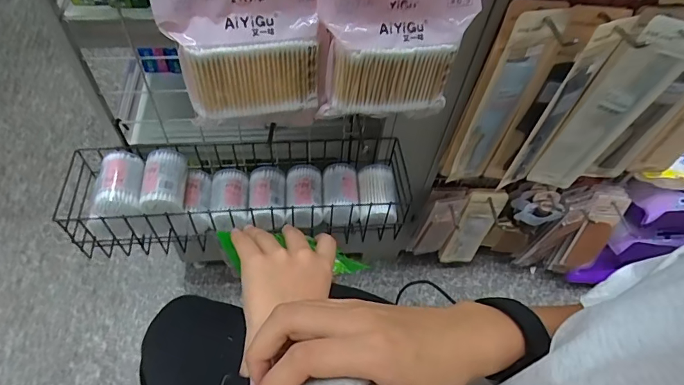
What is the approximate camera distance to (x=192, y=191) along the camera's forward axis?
610 mm

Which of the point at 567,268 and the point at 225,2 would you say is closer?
the point at 225,2

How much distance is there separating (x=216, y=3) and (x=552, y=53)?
38.2 cm

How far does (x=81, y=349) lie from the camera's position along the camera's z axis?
782 millimetres

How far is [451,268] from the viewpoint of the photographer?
3.074ft

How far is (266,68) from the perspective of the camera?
1.265ft

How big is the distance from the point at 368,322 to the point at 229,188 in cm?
42.2

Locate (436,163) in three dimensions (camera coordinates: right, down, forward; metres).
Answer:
(0.149, -0.046, 0.687)

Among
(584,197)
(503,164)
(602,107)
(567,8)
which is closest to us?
(567,8)

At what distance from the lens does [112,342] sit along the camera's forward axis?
0.801 meters

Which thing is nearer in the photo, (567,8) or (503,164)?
(567,8)

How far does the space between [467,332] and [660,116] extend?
0.524m

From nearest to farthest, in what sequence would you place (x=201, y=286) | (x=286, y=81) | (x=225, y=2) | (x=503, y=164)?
1. (x=225, y=2)
2. (x=286, y=81)
3. (x=503, y=164)
4. (x=201, y=286)

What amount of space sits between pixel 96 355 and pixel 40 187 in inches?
16.06

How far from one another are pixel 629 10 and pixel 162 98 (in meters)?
0.544

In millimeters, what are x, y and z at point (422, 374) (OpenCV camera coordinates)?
(46, 104, 247)

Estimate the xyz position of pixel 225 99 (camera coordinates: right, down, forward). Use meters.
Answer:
(-0.107, -0.086, 0.401)

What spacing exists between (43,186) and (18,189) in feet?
0.169

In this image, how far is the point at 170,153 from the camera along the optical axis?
585mm

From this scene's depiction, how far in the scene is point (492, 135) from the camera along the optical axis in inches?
23.84

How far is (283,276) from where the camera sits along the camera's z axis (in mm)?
329

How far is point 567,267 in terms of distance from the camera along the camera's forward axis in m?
0.874

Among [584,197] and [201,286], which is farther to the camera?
[201,286]
